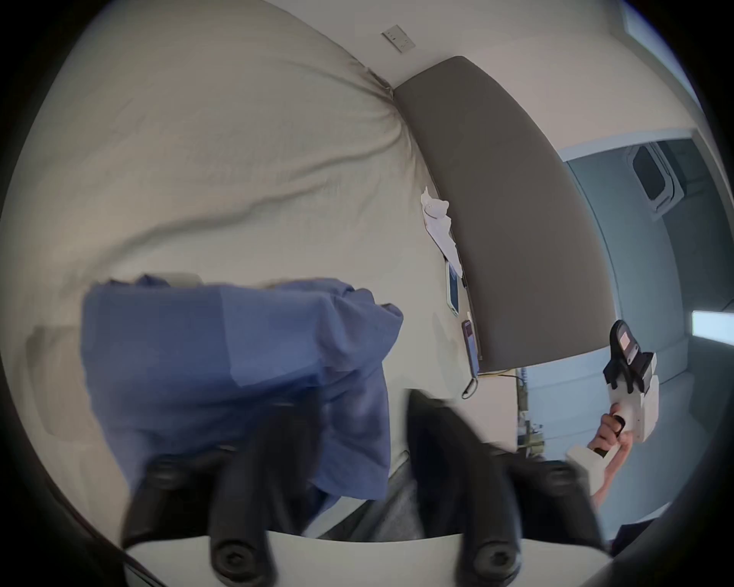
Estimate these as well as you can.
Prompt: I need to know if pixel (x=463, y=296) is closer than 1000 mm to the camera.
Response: yes

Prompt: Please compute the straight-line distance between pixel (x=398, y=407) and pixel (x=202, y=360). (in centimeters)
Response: 23.9

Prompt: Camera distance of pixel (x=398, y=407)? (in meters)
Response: 0.254

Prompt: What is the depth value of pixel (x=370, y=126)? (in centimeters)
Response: 43.6

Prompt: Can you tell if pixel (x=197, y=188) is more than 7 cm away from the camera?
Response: yes

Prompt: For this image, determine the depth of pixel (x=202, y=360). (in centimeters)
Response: 7.8

